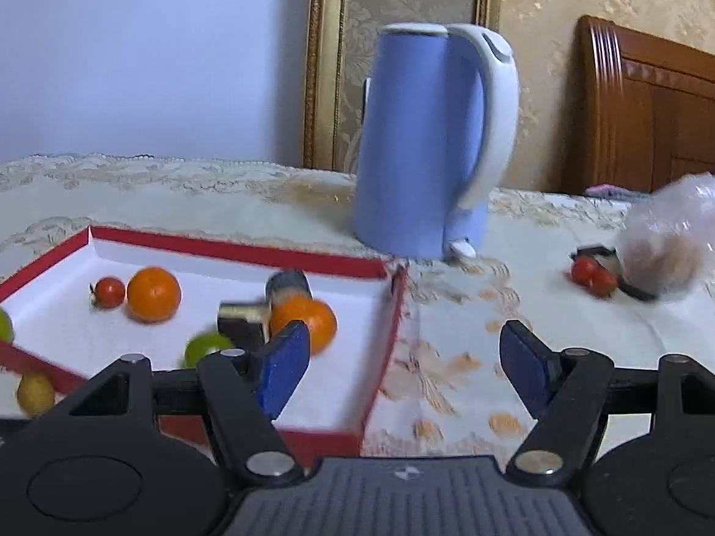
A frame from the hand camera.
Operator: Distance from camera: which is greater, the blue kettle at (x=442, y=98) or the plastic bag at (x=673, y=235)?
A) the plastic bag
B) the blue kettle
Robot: B
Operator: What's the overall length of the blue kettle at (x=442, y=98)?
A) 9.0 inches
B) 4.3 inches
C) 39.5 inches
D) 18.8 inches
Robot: A
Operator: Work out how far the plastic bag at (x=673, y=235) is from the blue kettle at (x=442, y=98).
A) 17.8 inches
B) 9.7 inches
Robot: B
